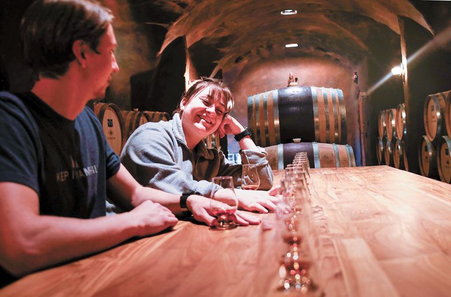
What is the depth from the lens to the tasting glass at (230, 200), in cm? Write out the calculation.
Edge pixels: (219, 176), (229, 229)
Physical size parallel to the image plane ≈ 18.9 cm
Size in the image = √((229 - 219)² + (229 - 176)²) = 54 px
Focal length ≈ 380 px
Depth = focal length · physical size / size in the image = 380 · 18.9 / 54 = 133.0 cm
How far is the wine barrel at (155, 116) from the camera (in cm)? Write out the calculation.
Edge pixels: (144, 112), (169, 114)
Physical size parallel to the image plane ≈ 35.0 cm
Size in the image = √((169 - 144)² + (114 - 112)²) = 25 px
Depth = focal length · physical size / size in the image = 380 · 35.0 / 25 = 532.0 cm
